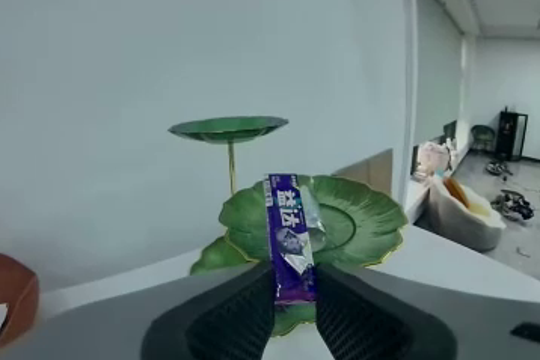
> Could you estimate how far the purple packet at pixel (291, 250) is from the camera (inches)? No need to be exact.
Maybe 4 inches.
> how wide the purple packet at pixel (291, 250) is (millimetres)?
21 millimetres, roughly.
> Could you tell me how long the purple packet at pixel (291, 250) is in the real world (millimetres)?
That's around 69 millimetres.
